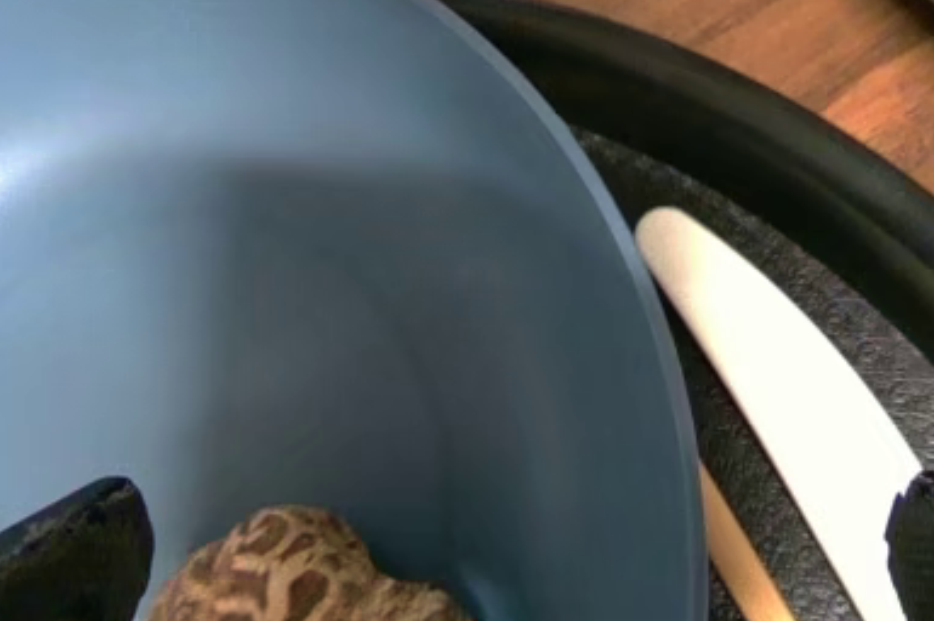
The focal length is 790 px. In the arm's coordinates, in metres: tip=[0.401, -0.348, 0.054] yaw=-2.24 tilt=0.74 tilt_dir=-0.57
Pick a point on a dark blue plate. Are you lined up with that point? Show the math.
Dark blue plate: at (107, 241)
Where the gripper would land, going straight down: (539, 503)
Error right in the image ≈ -0.092 m
Error up in the image ≈ 0.051 m
Image right, in the arm's axes = (cos(yaw), sin(yaw)) = (cos(-2.24), sin(-2.24)) = (-0.620, -0.784)
Image up, in the arm's axes = (-sin(yaw), cos(yaw)) = (0.784, -0.620)
Move = error right × image right + error up × image up = -0.092 × (-0.620, -0.784) + 0.051 × (0.784, -0.620) = (0.097, 0.041) m
Target = tip + move = (0.401, -0.348) + (0.097, 0.041) = (0.498, -0.307) m
Length of the move = √(0.097² + 0.041²) = 0.105 m
Lined up (within 0.02 m)? 0.105 ≥ 0.02, so no
